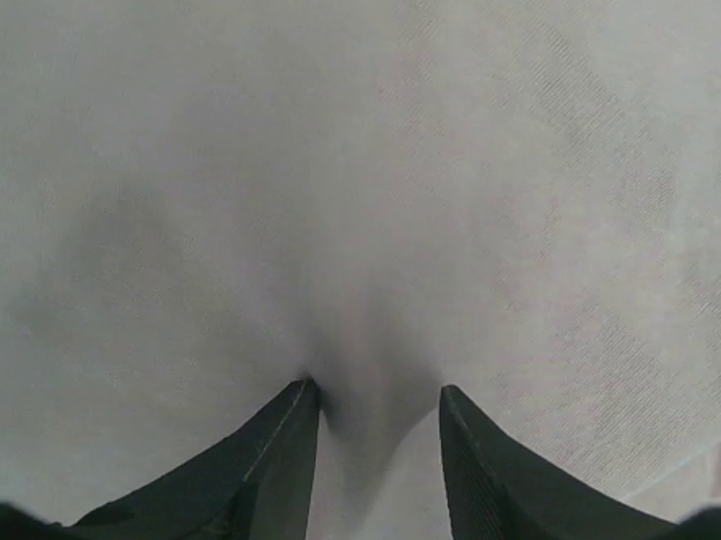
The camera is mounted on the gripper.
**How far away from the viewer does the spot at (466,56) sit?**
123 mm.

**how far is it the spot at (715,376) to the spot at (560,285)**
58 mm.

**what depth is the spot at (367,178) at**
130 mm.

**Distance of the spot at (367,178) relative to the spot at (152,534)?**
85 mm.

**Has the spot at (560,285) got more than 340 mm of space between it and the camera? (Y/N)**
N.

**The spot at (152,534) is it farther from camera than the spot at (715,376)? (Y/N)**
N.

